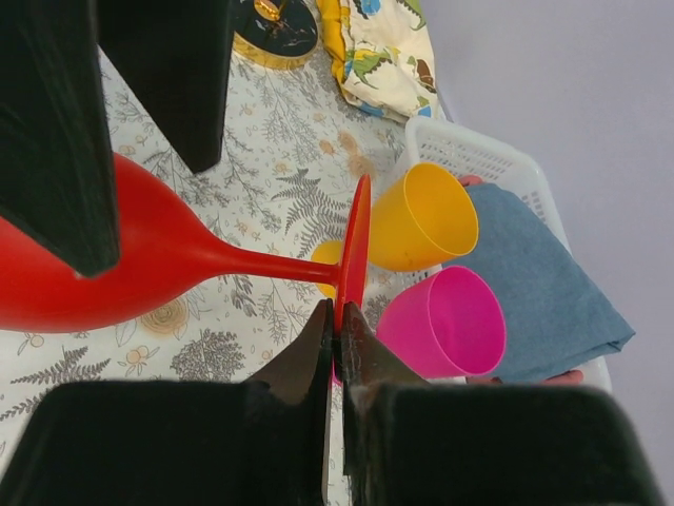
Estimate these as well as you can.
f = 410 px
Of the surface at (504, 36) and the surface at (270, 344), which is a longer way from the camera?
the surface at (504, 36)

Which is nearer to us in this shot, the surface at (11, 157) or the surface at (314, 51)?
the surface at (11, 157)

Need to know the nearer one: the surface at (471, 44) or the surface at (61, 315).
the surface at (61, 315)

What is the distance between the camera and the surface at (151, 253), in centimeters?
about 14.3 cm

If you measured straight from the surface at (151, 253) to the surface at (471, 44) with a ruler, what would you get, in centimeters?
about 70.5 cm

